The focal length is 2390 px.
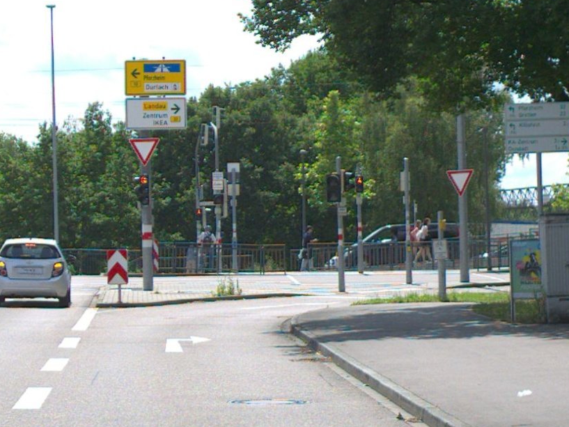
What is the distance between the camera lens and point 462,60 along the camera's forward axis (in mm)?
40032

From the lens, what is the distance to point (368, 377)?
85.5 feet

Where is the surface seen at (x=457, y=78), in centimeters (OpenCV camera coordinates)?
(324, -251, 4489)

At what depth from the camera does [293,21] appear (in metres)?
41.6

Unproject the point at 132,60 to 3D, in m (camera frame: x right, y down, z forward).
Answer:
(-4.10, -4.10, 64.66)

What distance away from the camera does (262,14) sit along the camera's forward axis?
4149 centimetres

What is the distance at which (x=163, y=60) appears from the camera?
64.5m

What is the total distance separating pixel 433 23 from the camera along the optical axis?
45172mm

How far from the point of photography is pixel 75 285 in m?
52.0

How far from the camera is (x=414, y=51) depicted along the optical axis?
1508 inches

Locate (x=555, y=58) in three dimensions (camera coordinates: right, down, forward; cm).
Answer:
(423, -241, 3760)

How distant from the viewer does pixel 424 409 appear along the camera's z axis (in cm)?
2152
